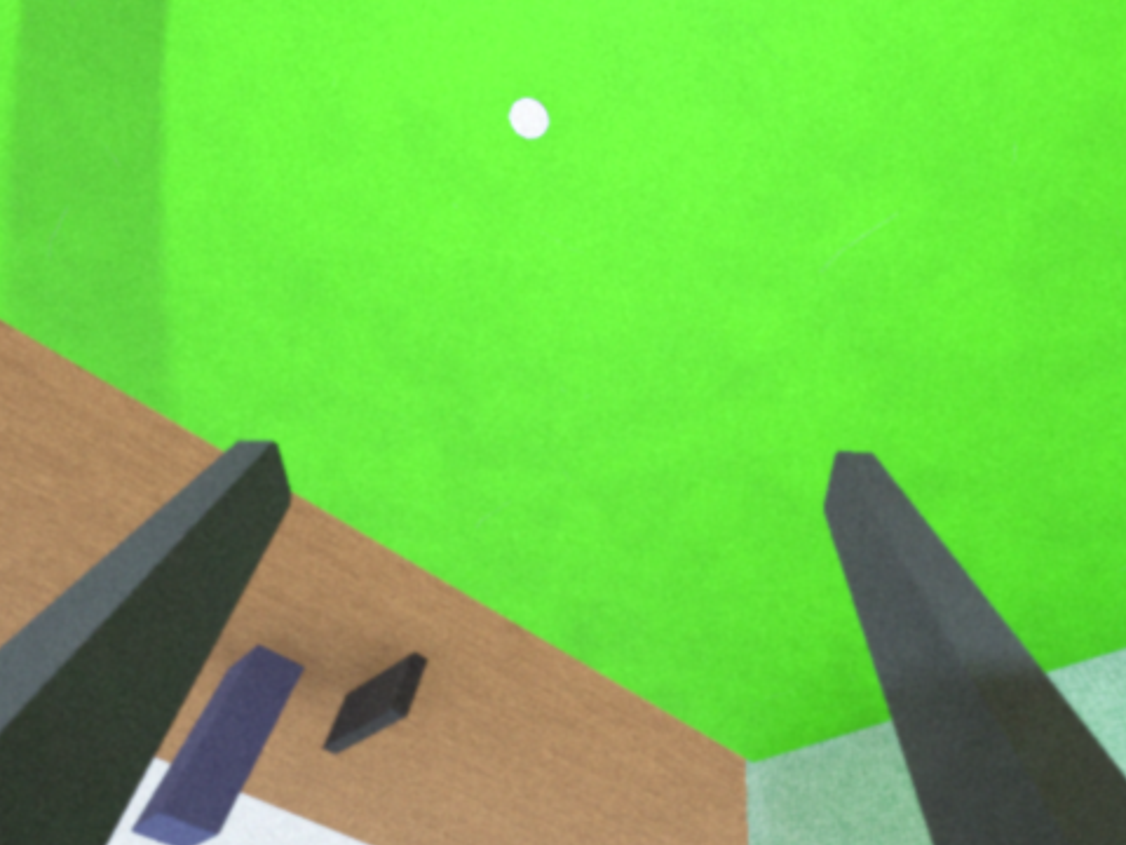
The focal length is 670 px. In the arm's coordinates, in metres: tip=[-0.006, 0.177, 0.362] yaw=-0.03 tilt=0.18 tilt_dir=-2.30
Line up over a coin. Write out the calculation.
Coin: at (528, 118)
Going straight down, the gripper lands at: (660, 80)
Offset right in the picture ≈ -0.073 m
Offset up in the picture ≈ -0.023 m
Picture right, in the arm's axes = (cos(yaw), sin(yaw)) = (cos(-0.03), sin(-0.03)) = (1.000, -0.030)
Picture up, in the arm's axes = (-sin(yaw), cos(yaw)) = (0.030, 1.000)
Move = offset right * picture right + offset up * picture up = -0.073 * (1.000, -0.030) + (-0.023) * (0.030, 1.000) = (-0.074, -0.021) m
Goal = tip + move = (-0.006, 0.177) + (-0.074, -0.021) = (-0.080, 0.156) m
Distance to move = sqrt((-0.074)^2 + (-0.021)^2) = 0.077 m
Lined up before moving (within 0.02 m)? 0.077 >= 0.02, so no
